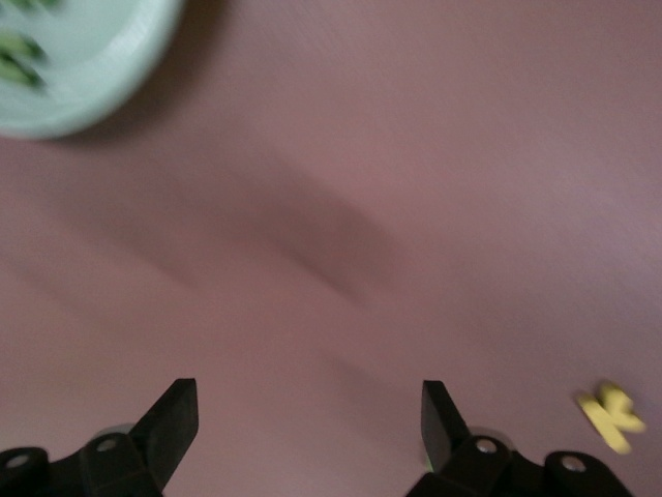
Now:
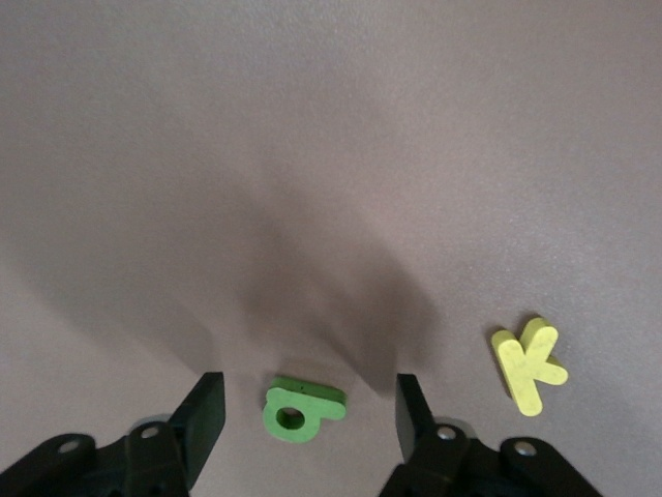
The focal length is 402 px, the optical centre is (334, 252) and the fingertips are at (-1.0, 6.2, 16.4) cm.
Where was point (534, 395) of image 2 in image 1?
[622, 439]
